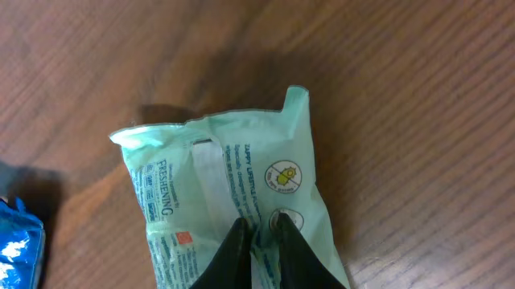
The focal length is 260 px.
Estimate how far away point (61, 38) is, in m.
0.138
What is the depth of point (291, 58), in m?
0.112
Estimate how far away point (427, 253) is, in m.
0.101
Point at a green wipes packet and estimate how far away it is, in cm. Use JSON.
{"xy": [220, 167], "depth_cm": 9.7}
